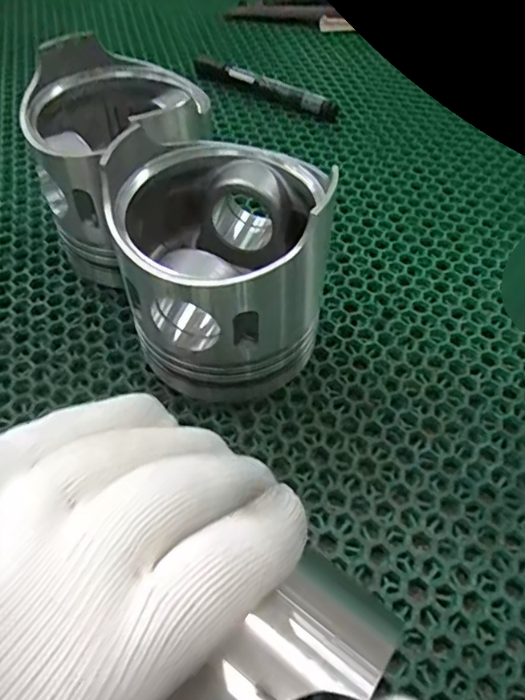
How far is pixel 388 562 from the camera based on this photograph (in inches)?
9.82

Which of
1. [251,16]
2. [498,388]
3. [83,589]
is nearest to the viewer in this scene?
[83,589]

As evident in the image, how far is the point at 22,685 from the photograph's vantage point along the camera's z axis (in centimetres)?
10.7

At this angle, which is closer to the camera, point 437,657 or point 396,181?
point 437,657

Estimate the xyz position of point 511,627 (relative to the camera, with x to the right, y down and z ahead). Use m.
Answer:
(0.105, 0.117, 0.233)

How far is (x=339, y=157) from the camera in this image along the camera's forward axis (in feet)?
1.437

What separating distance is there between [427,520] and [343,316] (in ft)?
0.425

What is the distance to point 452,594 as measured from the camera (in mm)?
241

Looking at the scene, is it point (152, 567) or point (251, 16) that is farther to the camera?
point (251, 16)

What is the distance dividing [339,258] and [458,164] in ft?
0.492

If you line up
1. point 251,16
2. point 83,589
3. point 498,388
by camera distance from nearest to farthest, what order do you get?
point 83,589 < point 498,388 < point 251,16

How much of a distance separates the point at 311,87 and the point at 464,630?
456mm

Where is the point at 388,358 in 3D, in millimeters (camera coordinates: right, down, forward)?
(72, 5, 317)

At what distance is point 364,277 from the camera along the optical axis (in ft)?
1.172

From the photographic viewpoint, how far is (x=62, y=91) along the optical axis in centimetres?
32.1

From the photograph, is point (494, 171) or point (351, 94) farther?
point (351, 94)

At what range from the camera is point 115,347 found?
32.1cm

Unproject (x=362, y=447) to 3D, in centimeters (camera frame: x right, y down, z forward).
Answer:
(5.1, 5.0, 28.3)

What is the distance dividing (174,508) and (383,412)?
18.3 cm

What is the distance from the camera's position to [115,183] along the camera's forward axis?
0.252 meters

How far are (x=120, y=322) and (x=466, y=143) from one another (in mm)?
319

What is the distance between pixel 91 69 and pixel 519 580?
0.357 metres

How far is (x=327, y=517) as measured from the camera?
0.262 m
